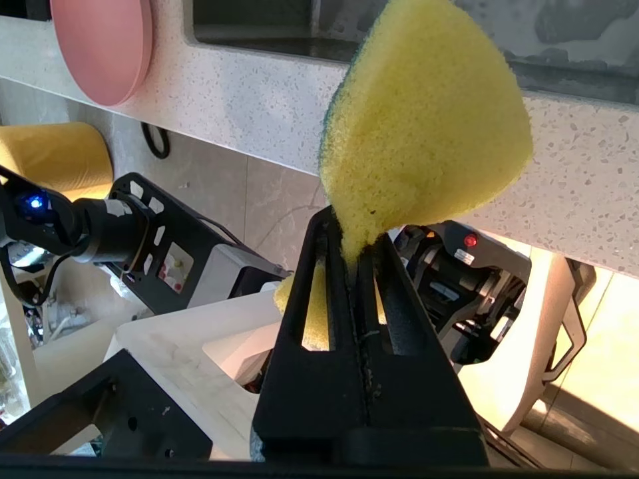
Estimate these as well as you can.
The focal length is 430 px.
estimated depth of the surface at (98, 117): 2.185 m.
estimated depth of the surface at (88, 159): 2.100 m.
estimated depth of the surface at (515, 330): 0.964 m.
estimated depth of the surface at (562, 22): 0.422 m.
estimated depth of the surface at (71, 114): 2.357 m.
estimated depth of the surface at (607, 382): 1.114 m.
